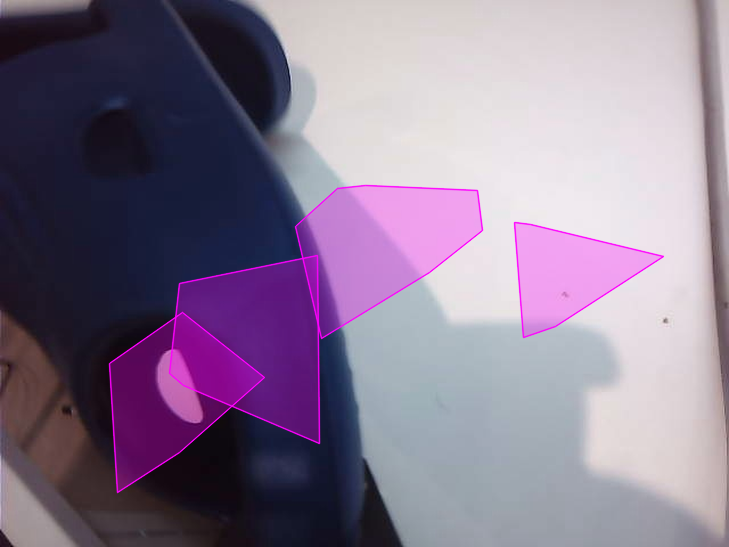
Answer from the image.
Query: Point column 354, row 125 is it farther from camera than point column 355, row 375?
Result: yes
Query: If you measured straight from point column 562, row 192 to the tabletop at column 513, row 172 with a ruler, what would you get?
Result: 0.028 m
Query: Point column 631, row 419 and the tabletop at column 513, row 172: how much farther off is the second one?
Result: 0.056 m
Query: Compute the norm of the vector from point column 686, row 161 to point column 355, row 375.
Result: 0.194 m
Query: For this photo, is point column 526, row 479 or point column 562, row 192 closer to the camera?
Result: point column 526, row 479
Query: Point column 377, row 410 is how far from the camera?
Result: 0.260 m
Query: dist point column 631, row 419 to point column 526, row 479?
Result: 0.052 m
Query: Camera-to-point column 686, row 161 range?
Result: 0.251 m
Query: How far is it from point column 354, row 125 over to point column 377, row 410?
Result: 0.174 m
